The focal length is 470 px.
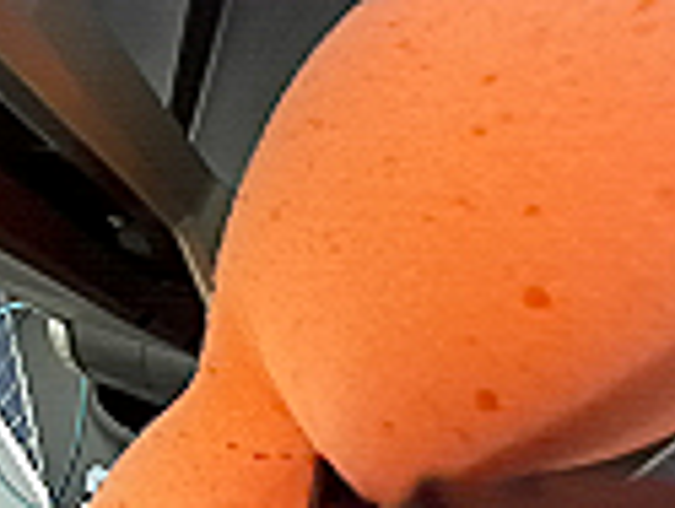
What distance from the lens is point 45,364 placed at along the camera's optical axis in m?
0.412

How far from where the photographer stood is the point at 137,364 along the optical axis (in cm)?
27.8

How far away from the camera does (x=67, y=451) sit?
40.3 cm

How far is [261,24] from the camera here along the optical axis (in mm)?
412

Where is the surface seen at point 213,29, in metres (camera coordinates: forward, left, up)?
(0.418, 0.113, 0.203)

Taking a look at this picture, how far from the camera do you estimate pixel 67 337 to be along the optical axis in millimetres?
292

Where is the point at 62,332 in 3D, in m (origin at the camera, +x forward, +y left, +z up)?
(0.292, 0.182, -0.052)

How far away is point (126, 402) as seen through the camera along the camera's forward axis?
14.90 inches

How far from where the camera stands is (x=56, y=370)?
1.342 feet

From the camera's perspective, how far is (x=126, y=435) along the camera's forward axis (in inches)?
13.89

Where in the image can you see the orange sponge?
(477, 229)
